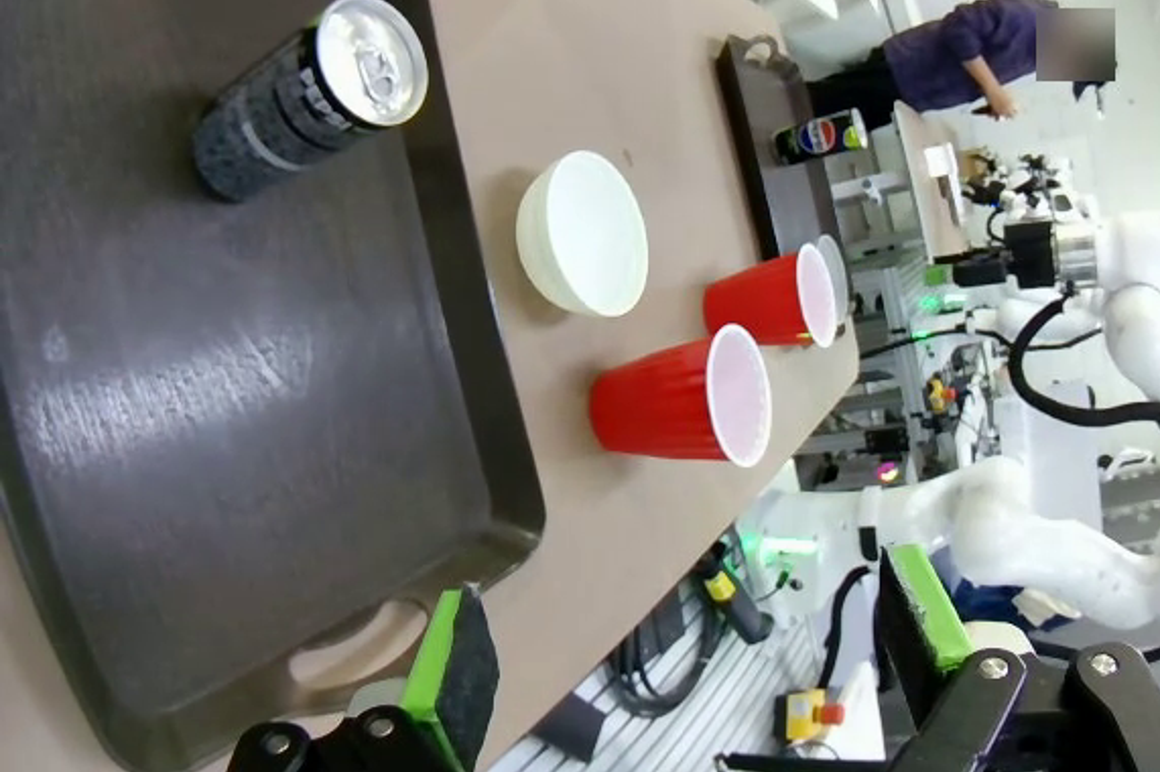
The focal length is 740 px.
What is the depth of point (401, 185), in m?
0.398
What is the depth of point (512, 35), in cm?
51.3
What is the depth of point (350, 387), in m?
0.346
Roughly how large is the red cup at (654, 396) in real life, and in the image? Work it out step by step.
Real size: about 13.1 cm
Opposite edges: (590, 396), (770, 396)
Apparent size = 770 - 590 = 180 px
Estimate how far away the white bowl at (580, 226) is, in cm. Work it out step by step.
Real size: about 10.8 cm
Opposite edges: (582, 151), (582, 313)
Apparent size = 313 - 151 = 162 px
Depth = focal length * real size / apparent size = 740 * 10.8 / 162 = 49.3 cm
